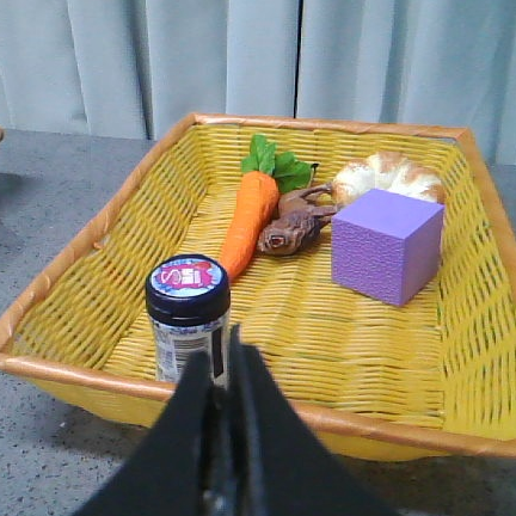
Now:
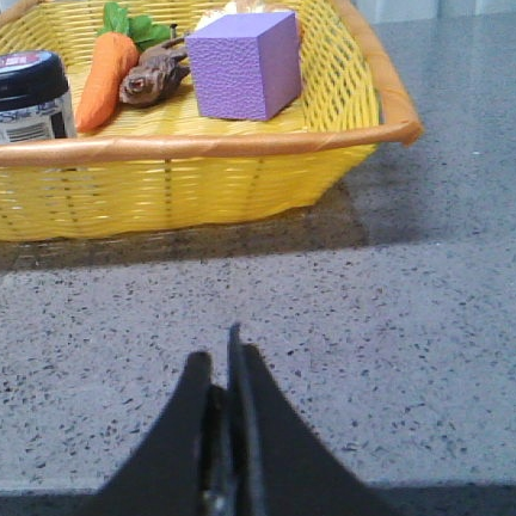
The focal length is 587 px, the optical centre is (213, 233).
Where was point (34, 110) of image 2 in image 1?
[200, 328]
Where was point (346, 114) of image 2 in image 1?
[490, 364]
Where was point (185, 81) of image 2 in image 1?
[320, 228]
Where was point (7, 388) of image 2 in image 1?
out of view
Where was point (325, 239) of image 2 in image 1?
[452, 501]
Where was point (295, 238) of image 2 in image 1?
[423, 491]
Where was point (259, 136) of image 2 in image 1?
[412, 430]
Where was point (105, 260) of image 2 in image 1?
hidden
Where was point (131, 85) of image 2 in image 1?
[272, 241]
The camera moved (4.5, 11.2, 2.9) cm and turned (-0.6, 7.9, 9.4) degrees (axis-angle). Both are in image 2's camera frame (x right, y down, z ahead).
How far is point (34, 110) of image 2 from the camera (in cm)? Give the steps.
Match in image 1: (200, 328)
Lens distortion: small
Corrected for the turn = (200, 328) rotated by (0.6, -7.9, -9.4) degrees = (134, 330)
Disparity in y = 330 - 110 = 220 px
Pixels from centre = 330 - 233 = 97 px
Depth = (focal length * move down - pixels from centre * move ahead) / disparity = (587 * 11.2 - 97 * 2.9) / 220 = (6574.4 - 281.3) / 220 = 6293.1 / 220 = 28.6 cm
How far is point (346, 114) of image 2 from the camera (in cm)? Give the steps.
Match in image 1: (490, 364)
Lens distortion: small
Corrected for the turn = (490, 364) rotated by (0.6, -7.9, -9.4) degrees = (412, 313)
Disparity in y = 313 - 114 = 199 px
Pixels from centre = 313 - 233 = 80 px
Depth = (focal length * move down - pixels from centre * move ahead) / disparity = (587 * 11.2 - 80 * 2.9) / 199 = (6574.4 - 232) / 199 = 6342.4 / 199 = 31.9 cm
